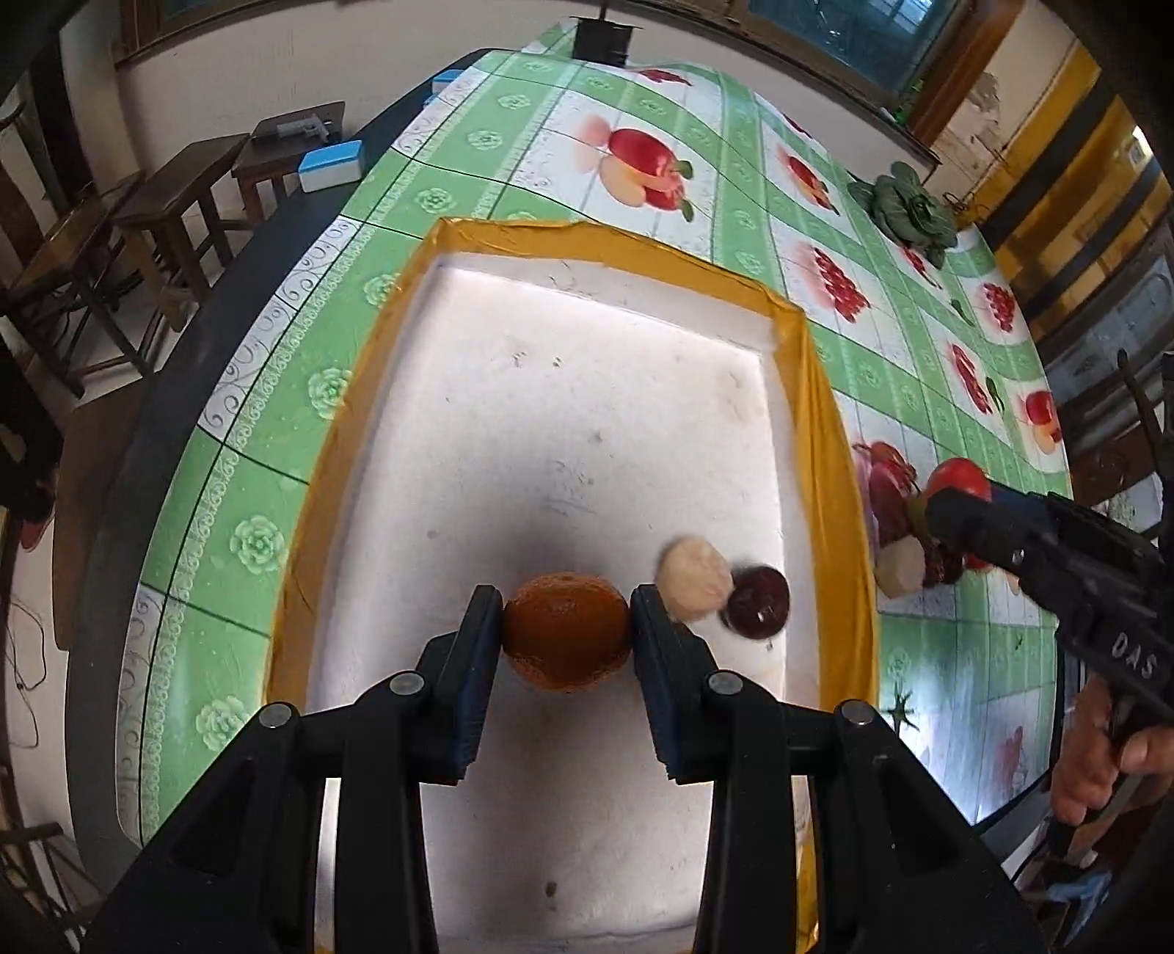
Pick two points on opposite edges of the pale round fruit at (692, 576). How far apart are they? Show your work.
Actual size ≈ 3.0 cm
Opposite edges: (675, 540), (710, 613)
Size in the image = √((710 - 675)² + (613 - 540)²) = 81 px
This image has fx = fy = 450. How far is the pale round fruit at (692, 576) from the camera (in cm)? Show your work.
Distance from the camera = focal length × actual size / size in the image = 450 × 3.0 / 81 = 16.7 cm
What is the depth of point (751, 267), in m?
0.274
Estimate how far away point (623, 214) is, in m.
0.243
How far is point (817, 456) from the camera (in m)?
0.177
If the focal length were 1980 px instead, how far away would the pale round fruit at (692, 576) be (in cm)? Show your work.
Distance from the camera = focal length × actual size / size in the image = 1980 × 3.0 / 81 = 73.3 cm
